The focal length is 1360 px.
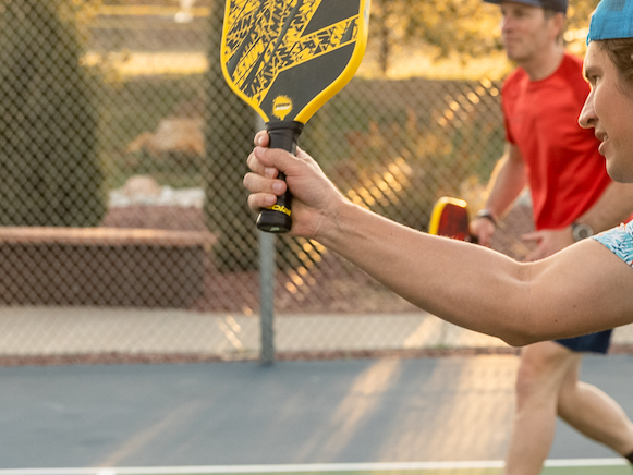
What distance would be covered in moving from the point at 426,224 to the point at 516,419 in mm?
5629

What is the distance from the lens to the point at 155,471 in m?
5.83

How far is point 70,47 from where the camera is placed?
35.6 feet

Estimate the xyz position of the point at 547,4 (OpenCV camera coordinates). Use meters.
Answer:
(0.78, -0.79, 4.53)

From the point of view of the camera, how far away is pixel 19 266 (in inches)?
390

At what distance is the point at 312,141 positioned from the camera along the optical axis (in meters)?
10.6

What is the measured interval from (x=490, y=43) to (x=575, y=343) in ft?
20.4

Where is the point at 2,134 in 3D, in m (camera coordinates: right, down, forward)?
(-2.45, -0.81, 10.95)

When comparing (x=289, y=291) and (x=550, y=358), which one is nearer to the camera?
(x=550, y=358)

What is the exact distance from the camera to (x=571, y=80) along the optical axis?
15.2 ft

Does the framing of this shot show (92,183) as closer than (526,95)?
No

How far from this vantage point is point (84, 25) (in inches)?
435

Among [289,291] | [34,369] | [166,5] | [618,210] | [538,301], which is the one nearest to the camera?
[538,301]

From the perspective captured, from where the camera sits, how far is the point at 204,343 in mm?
8664

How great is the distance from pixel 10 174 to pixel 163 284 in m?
2.02

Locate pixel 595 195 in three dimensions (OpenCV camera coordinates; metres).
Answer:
(0.95, -0.14, 4.55)

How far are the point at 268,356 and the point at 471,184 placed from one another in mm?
2596

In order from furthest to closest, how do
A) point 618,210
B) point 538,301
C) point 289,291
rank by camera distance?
point 289,291, point 618,210, point 538,301

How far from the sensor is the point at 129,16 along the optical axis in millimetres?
12657

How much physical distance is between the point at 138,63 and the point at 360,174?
11.5 ft

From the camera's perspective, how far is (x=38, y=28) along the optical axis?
35.4 feet

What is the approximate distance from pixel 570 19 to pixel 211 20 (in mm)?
2666

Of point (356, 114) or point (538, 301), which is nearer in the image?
point (538, 301)
